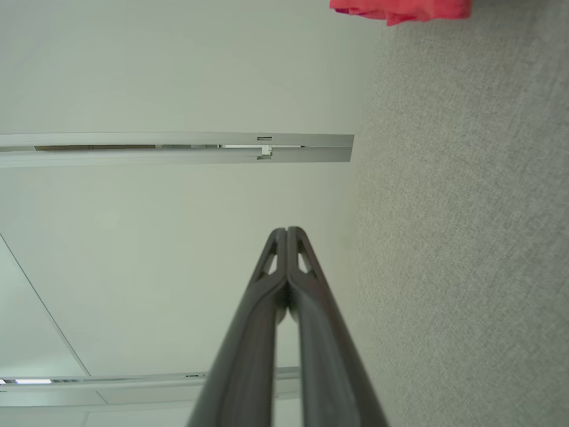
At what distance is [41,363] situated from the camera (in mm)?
1103

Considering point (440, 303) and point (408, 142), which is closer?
point (440, 303)

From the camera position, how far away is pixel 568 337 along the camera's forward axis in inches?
4.82

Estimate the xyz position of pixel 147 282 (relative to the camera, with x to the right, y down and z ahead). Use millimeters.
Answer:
(-438, 221, 922)

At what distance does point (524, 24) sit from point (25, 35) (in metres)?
0.79

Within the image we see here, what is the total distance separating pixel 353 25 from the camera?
0.59 meters

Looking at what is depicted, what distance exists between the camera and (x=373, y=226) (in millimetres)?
313

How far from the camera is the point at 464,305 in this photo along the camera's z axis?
18.1 cm

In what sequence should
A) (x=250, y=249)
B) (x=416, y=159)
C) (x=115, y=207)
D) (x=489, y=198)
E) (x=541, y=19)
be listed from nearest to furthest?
(x=541, y=19)
(x=489, y=198)
(x=416, y=159)
(x=115, y=207)
(x=250, y=249)

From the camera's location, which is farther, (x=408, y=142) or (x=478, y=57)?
(x=408, y=142)

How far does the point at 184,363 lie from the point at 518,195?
1.34 metres

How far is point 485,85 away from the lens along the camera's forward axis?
162 millimetres

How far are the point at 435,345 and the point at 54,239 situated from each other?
94.8 cm

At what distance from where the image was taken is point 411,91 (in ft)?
0.78

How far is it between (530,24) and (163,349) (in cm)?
132.0

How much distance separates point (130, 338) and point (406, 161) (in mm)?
1190

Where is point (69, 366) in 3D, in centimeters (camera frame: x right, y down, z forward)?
(-86.8, 61.6, 112.7)

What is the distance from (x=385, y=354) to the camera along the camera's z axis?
28.5 centimetres

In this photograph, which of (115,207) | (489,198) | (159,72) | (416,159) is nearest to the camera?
(489,198)

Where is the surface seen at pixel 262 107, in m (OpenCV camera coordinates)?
(-0.050, -0.244, 0.666)

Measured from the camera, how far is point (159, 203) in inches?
30.40

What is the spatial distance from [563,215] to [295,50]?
0.60 m

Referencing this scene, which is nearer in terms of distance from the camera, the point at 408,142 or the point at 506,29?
the point at 506,29
